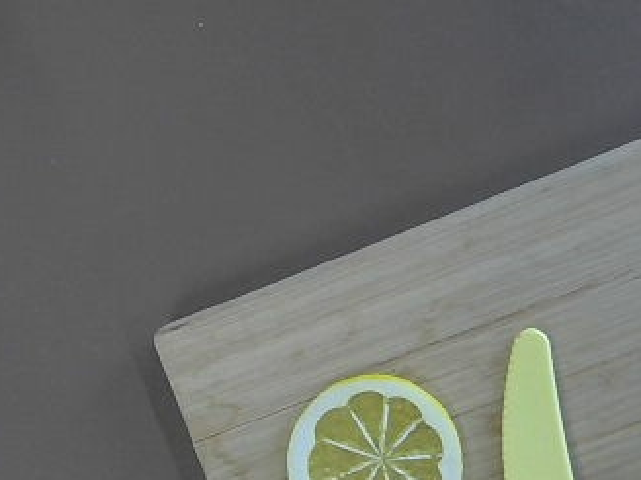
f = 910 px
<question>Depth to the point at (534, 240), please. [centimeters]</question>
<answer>29.9 cm</answer>
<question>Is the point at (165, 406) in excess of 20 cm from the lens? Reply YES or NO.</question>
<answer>YES</answer>
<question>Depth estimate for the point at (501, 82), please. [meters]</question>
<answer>0.315 m</answer>
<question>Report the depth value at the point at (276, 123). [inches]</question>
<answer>12.6 in</answer>
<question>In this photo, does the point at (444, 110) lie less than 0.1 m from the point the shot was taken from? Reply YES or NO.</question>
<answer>NO</answer>
